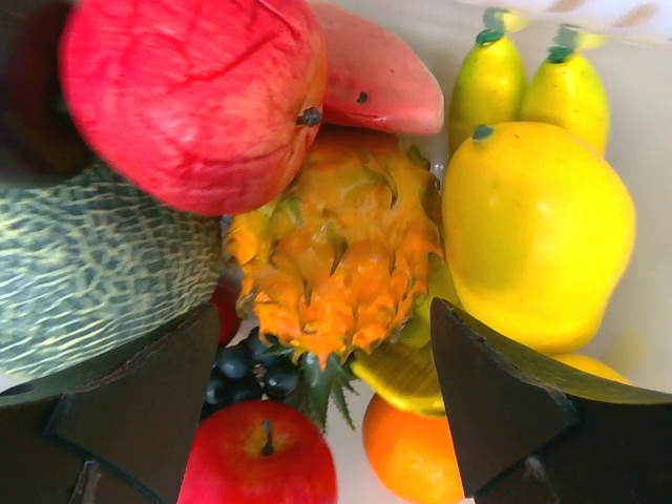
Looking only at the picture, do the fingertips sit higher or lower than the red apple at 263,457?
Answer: The fingertips are higher in the picture.
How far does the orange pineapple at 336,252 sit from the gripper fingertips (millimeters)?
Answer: The gap from the gripper tips to the orange pineapple at 336,252 is around 21 mm.
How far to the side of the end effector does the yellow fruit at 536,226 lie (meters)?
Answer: The lateral shift required before the jaws line up with the yellow fruit at 536,226 is 0.069 m right.
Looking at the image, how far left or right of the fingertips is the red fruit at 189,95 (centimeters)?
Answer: Seen from the wrist camera, the red fruit at 189,95 is offset from the fingertips by 2.8 cm left.
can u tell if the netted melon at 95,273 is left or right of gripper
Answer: The netted melon at 95,273 is positioned to the gripper's left.
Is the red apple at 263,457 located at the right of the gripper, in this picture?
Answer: No
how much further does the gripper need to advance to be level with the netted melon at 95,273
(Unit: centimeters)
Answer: Only counting the approach direction, the netted melon at 95,273 is forward of the fingertip plane by 0.5 cm.
